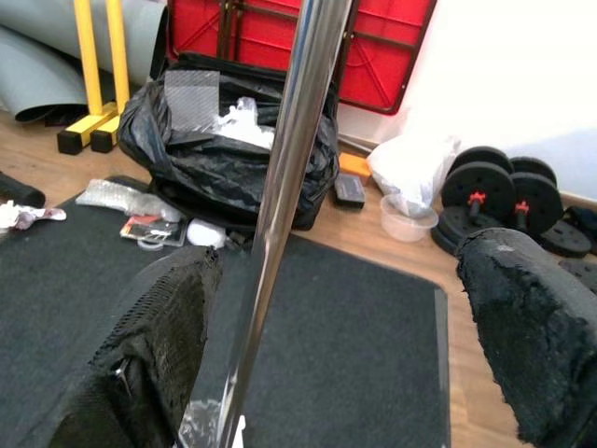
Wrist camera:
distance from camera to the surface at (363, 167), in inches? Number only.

49.3

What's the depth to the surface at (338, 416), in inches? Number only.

23.3

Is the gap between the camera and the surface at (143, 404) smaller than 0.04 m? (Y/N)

N

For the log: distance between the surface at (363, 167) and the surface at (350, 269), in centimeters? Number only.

47.4

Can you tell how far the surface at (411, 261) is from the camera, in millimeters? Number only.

960

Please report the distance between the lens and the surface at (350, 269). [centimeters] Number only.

88.7

